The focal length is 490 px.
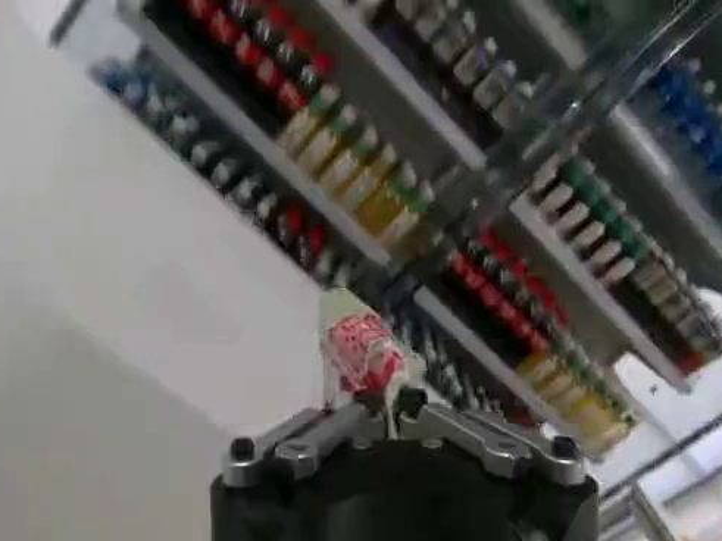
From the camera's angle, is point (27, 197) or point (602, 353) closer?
point (27, 197)

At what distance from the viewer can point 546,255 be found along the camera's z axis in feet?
5.321

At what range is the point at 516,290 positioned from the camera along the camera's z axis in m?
1.403

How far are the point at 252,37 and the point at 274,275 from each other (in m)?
0.859

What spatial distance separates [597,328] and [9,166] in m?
1.850

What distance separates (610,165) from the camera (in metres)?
1.521

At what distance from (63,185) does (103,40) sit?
4.798 feet

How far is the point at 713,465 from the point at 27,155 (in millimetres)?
3070

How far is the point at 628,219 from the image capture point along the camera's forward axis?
1364mm

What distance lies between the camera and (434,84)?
1.250m

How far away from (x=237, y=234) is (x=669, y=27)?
3.746 ft

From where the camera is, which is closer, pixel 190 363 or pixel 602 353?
pixel 190 363

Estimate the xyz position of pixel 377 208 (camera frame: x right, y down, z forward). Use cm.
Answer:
(4.3, -16.7, 131.1)

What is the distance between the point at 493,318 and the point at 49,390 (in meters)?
1.307

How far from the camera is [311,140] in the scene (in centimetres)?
124.3

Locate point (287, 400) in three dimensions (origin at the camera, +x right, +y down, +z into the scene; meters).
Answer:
(-0.058, 0.103, 0.382)

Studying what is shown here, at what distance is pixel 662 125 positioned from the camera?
131.8 centimetres

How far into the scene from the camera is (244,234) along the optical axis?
0.546 metres

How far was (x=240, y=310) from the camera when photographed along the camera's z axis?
0.424 m

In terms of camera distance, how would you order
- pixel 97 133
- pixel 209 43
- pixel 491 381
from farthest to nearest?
pixel 491 381, pixel 209 43, pixel 97 133

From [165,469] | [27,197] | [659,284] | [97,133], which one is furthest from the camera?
[659,284]

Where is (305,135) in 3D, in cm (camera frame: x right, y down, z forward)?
(-14.2, -34.0, 123.3)

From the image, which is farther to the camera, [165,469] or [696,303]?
[696,303]
